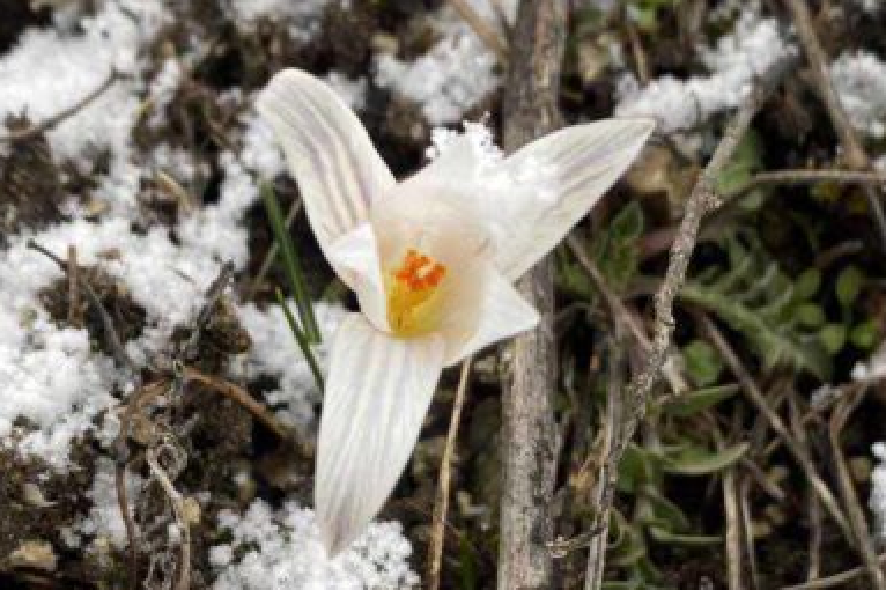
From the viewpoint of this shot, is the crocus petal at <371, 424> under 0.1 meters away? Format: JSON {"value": false}
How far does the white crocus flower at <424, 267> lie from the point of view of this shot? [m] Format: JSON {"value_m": 0.257}
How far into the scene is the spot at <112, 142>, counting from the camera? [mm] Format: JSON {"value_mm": 303}
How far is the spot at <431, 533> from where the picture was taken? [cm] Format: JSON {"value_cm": 27.7}
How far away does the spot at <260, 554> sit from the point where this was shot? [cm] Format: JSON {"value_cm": 27.1}
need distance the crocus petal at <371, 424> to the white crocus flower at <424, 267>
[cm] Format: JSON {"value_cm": 2.5}
